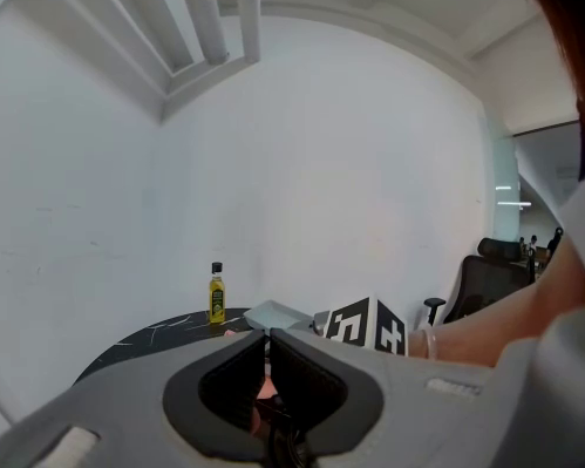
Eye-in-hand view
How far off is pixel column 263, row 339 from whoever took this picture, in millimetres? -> 93 mm.
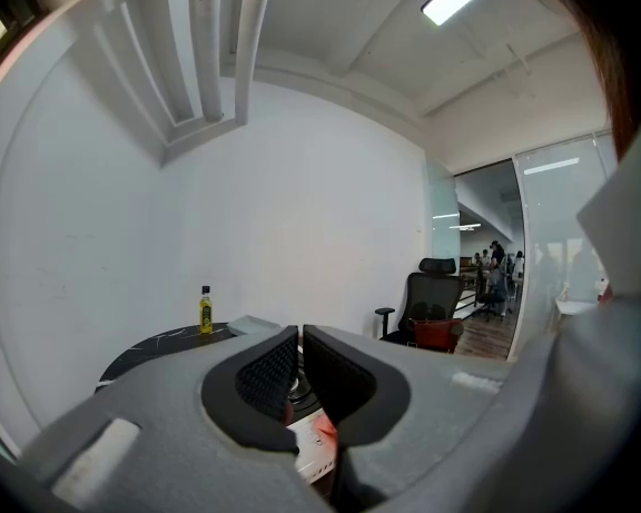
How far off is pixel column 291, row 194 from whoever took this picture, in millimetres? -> 1136 mm.
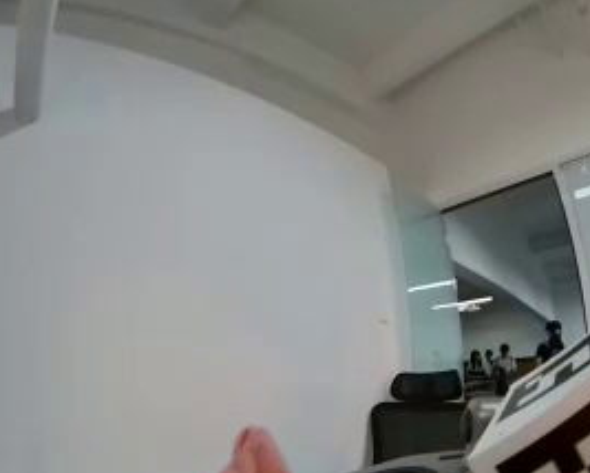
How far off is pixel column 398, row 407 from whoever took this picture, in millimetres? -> 1614 mm.
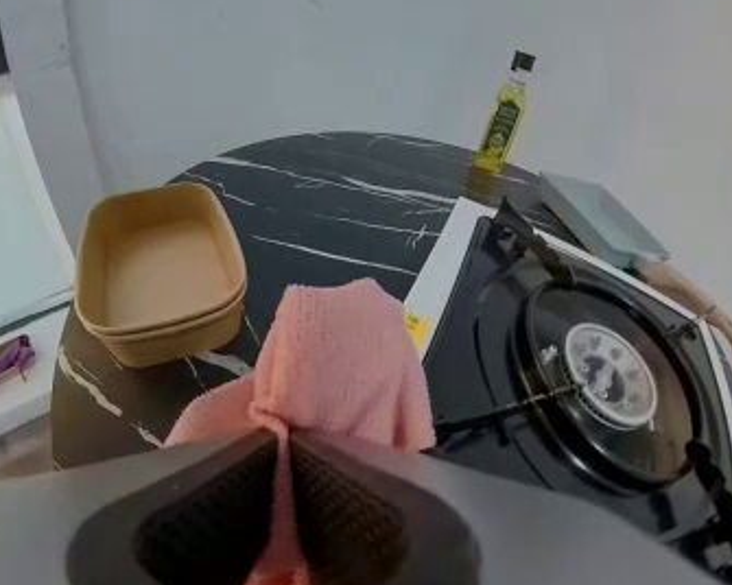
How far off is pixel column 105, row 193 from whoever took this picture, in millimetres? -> 526 mm.
